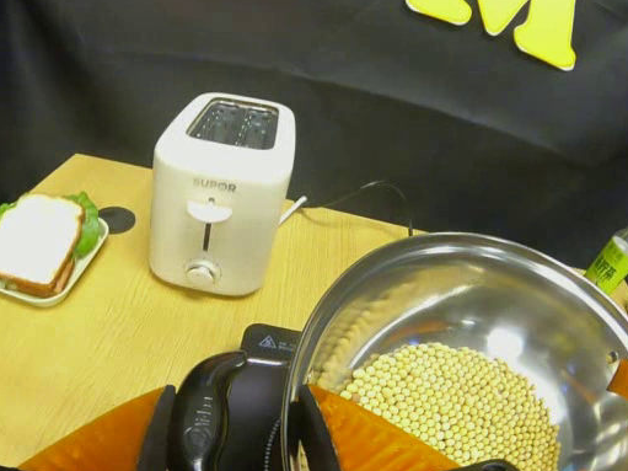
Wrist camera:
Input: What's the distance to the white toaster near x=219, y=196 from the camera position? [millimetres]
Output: 292 mm.
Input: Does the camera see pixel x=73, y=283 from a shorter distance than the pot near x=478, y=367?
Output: No.
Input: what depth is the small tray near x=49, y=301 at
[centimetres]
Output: 26.7 cm.
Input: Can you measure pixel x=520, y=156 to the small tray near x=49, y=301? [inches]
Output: 28.0 in.
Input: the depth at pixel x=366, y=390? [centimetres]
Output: 20.1 cm.
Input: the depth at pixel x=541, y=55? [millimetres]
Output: 516 mm.
